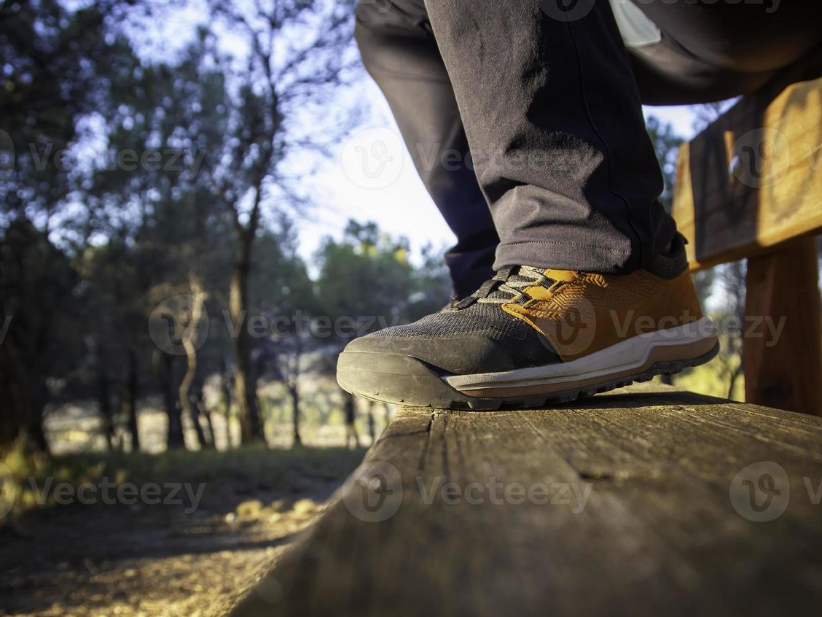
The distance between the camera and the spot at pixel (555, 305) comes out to 21.0 in.
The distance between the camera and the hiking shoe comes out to 20.8 in.
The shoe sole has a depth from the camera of 20.9 in.
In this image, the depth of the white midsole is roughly 21.6 in.
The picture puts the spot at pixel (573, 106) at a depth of 20.3 in.
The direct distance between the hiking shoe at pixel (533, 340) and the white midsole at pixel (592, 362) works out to 2.2 in.
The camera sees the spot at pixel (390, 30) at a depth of 28.3 in.
